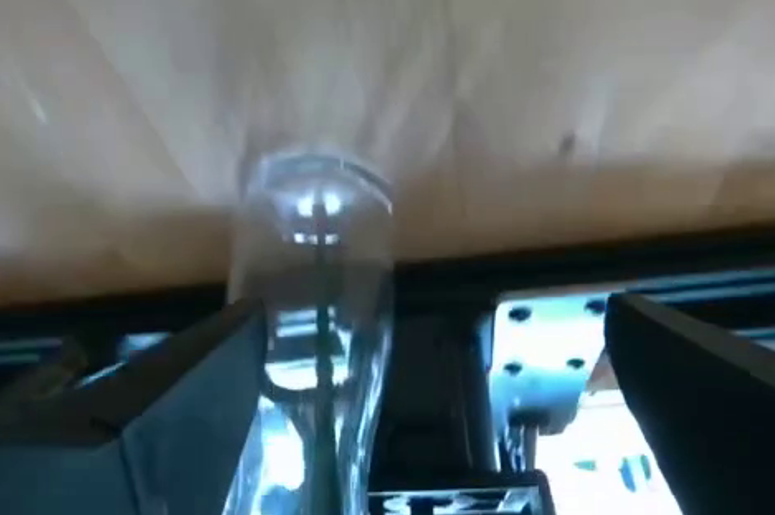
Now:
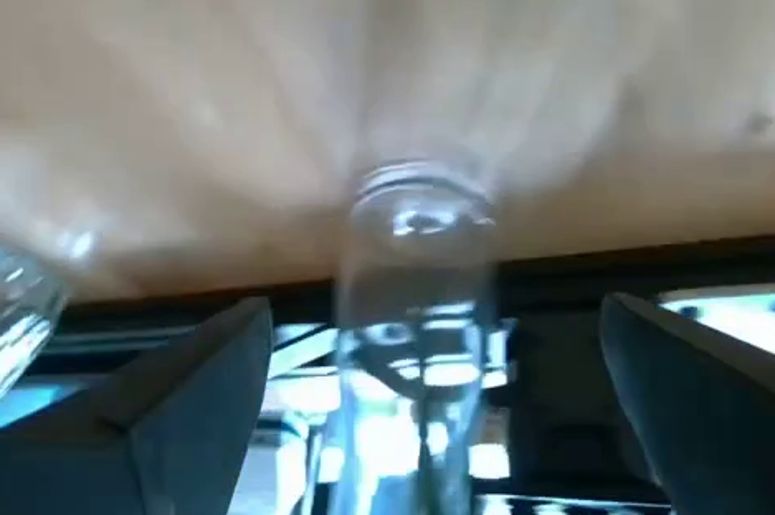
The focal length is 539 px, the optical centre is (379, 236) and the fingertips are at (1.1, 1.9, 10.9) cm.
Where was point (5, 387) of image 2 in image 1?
out of view
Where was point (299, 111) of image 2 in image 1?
[145, 109]
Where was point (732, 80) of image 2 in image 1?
[543, 102]
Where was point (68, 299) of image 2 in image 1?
out of view
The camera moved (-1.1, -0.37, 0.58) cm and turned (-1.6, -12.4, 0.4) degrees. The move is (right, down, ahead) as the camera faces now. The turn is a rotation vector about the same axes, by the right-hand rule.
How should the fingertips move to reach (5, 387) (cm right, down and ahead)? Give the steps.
In image 1: out of view, so can't triangulate
Estimated depth ≈ 24.9 cm
Right of the camera ≈ -17.5 cm
Down from the camera ≈ 7.1 cm
Offset = (right, down, depth) - fingertips = (-17.5, 7.1, 24.9) - (1.1, 1.9, 10.9) = (-18.6, 5.2, 14.0) cm
Between the fingers? no
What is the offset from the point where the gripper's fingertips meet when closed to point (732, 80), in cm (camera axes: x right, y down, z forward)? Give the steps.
In image 1: (543, 102)
Lens distortion: too large to triangulate
Estimated depth ≈ 15.0 cm
Right of the camera ≈ 10.0 cm
Down from the camera ≈ -4.4 cm
Offset = (right, down, depth) - fingertips = (10.0, -4.4, 15.0) - (1.1, 1.9, 10.9) = (8.9, -6.3, 4.1) cm
Between the fingers? no
